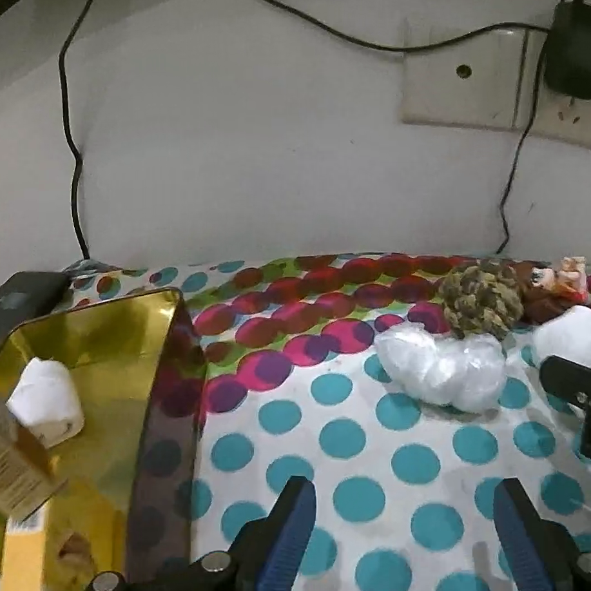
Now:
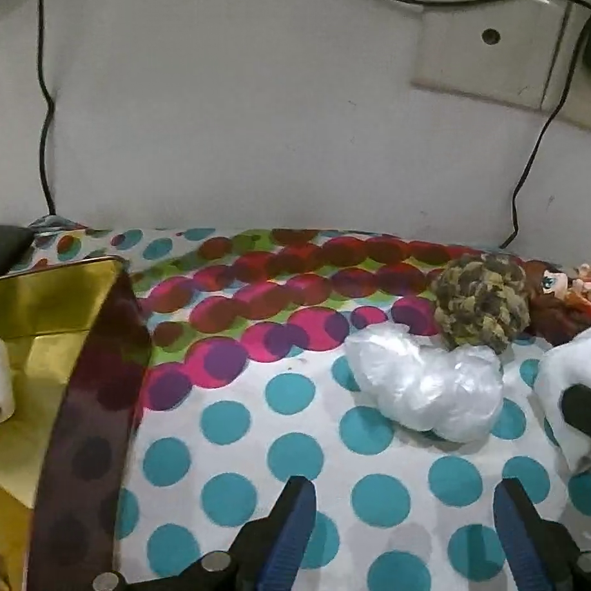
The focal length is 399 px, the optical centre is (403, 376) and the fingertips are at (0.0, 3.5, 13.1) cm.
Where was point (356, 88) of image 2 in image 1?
[353, 129]
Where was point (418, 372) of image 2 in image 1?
[435, 357]
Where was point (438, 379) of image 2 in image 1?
[451, 361]
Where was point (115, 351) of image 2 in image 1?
[174, 369]
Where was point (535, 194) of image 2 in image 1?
[519, 203]
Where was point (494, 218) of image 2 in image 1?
[486, 228]
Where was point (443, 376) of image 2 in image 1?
[455, 358]
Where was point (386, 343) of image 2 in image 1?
[407, 338]
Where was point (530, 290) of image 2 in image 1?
[522, 285]
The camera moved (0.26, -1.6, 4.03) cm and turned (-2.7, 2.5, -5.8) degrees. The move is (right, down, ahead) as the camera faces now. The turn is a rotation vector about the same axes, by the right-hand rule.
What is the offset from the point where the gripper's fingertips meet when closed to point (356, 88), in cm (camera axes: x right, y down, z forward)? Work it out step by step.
Match in image 1: (353, 129)
Lens distortion: too large to triangulate
Estimated depth ≈ 20.0 cm
Right of the camera ≈ -3.0 cm
Down from the camera ≈ -18.0 cm
From the fingertips = (right, down, depth) - fingertips = (-3.0, -18.0, 20.0) - (0.0, 3.5, 13.1) = (-3.0, -21.5, 6.9) cm
Between the fingers? no
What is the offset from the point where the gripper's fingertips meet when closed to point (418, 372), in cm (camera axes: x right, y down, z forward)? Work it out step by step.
Match in image 1: (435, 357)
Lens distortion: small
Without the rotation = (435, 357) rotated by (2.7, -2.5, 5.8) degrees = (420, 341)
Parallax in y = 341 - 372 = -31 px
Pixels from centre = 341 - 376 = -35 px
Depth = (focal length * move down - pixels from centre * move ahead) / parallax = (399 * (-1.6) - (-35) * 4.03) / (-31) = (-638.4 - (-141.05)) / (-31) = -497.35 / (-31) = 16.0 cm
Right of the camera = (x - centre x) * depth / focal length = (418 - 403) * 16.0 / 399 = 0.6 cm
Down from the camera = (y - centre y) * depth / focal length = (372 - 376) * 16.0 / 399 = -0.2 cm
From the fingertips = (right, down, depth) - fingertips = (0.6, -0.2, 16.0) - (0.0, 3.5, 13.1) = (0.6, -3.7, 2.9) cm
Between the fingers? no
